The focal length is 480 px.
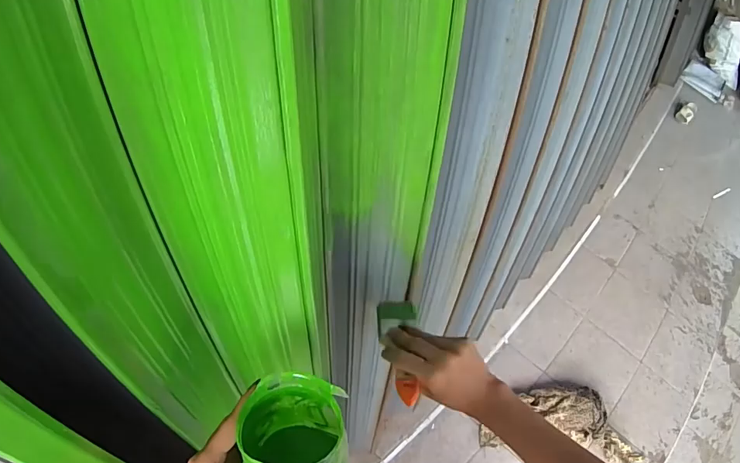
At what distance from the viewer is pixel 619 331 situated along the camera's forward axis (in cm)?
152.6

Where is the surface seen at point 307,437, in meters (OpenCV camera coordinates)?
(-0.057, 0.202, 0.433)

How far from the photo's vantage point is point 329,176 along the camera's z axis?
0.442 metres

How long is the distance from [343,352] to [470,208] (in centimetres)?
29.8

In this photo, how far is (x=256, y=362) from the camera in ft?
1.625

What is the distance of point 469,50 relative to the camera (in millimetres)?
464

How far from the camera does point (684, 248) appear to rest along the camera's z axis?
1766 millimetres

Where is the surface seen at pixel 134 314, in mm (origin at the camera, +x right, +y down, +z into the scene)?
(-163, 61, 303)

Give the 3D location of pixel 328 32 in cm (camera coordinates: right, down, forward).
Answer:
(-2.9, -14.7, 33.1)

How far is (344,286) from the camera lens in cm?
59.3

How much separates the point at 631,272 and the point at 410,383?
159.0 cm

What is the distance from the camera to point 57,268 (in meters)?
0.207

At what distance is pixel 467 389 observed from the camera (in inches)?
17.87

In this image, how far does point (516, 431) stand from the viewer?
43.7 centimetres

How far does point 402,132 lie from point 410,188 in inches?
2.68
